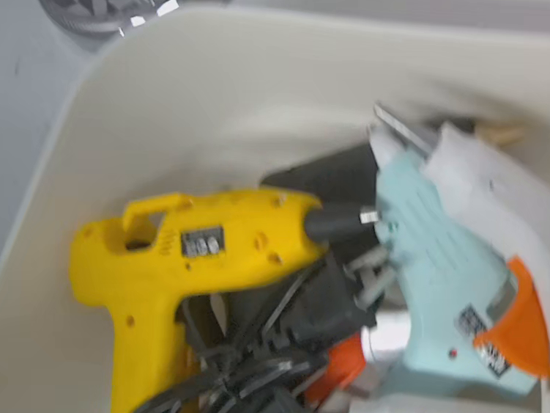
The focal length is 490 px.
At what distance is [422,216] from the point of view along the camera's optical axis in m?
0.17

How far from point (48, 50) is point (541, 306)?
1.117ft

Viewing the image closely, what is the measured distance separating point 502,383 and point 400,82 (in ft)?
0.40

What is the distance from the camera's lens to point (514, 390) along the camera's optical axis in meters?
0.15

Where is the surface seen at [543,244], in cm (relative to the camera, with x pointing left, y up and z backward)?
(-8.9, -1.2, -14.8)

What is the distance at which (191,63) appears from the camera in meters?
0.25

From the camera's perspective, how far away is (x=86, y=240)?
0.24 m

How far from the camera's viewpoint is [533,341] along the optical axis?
146 mm

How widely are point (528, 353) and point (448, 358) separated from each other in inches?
1.12

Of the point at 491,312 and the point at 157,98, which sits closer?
the point at 491,312

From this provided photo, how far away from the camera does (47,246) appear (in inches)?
9.59

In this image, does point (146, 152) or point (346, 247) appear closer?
point (346, 247)

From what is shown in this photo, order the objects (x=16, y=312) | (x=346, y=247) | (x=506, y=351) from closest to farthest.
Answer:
(x=506, y=351) → (x=346, y=247) → (x=16, y=312)

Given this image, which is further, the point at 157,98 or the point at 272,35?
the point at 157,98

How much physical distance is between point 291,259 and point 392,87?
3.34 inches

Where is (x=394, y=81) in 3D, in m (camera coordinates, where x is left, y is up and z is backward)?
(-0.052, 0.051, -0.209)

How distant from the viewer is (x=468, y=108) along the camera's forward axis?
0.685 feet

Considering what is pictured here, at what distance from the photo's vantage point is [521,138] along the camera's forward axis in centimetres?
21.0

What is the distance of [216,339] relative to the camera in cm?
21.3

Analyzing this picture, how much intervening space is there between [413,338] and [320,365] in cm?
3.5

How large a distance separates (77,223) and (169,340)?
69mm

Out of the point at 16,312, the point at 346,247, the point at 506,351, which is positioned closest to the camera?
the point at 506,351

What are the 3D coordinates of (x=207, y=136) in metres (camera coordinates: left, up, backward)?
(0.031, 0.035, -0.288)
